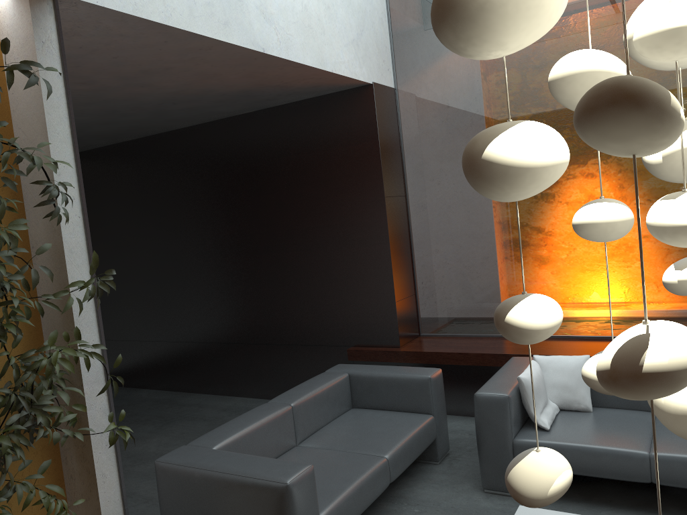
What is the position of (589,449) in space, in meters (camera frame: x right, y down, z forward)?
(1.42, 1.11, 3.45)

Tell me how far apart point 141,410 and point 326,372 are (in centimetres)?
283

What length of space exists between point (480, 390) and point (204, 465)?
1761 mm

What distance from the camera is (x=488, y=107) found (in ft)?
17.3

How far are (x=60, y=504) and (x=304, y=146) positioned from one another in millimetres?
3963

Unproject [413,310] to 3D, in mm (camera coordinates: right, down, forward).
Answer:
(679, 516, 5761)

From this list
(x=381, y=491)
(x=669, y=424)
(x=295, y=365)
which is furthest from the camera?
(x=295, y=365)

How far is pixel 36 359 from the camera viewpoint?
2.45m

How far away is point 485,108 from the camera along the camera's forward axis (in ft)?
17.3

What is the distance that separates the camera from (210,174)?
6373 millimetres

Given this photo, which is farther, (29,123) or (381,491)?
(381,491)

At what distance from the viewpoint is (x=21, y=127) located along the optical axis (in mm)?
2705

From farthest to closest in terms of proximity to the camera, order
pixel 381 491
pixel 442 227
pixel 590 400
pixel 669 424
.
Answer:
pixel 442 227, pixel 590 400, pixel 381 491, pixel 669 424

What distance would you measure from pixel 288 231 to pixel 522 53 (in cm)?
270

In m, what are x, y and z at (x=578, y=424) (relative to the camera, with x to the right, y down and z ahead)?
(1.49, 1.06, 3.77)

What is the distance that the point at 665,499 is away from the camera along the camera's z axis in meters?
3.50

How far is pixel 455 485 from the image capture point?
3.96 meters

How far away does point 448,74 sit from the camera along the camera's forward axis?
5420mm

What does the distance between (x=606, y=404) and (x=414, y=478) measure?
4.59 feet

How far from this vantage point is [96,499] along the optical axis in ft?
8.99

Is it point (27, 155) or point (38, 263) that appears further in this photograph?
point (38, 263)

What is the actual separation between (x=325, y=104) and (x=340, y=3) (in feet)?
3.12
